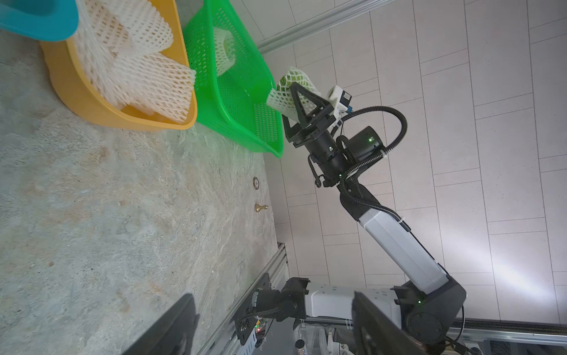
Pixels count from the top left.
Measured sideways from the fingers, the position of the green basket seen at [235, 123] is 7.7 centimeters to the left.
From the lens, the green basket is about 37.7 centimeters away.
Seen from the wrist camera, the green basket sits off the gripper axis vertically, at 1.7 centimeters up.
